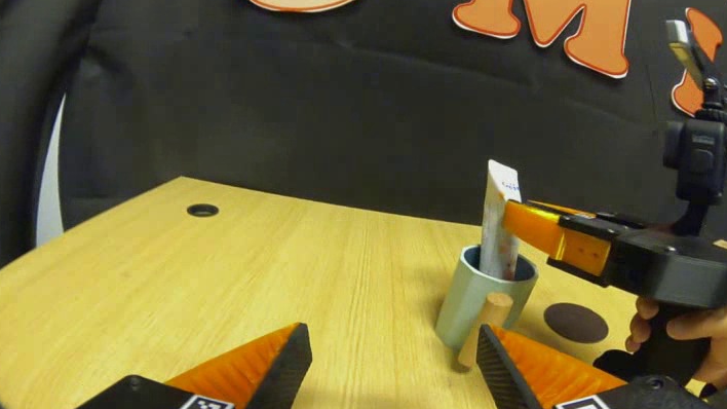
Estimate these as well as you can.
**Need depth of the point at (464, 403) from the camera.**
23.4 centimetres

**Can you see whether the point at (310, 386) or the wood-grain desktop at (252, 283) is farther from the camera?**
The wood-grain desktop at (252, 283)

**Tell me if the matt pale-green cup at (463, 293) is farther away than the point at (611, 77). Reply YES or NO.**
NO

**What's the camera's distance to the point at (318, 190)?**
65.7 centimetres

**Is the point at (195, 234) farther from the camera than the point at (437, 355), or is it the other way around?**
The point at (195, 234)

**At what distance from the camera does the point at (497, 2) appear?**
44.6 centimetres

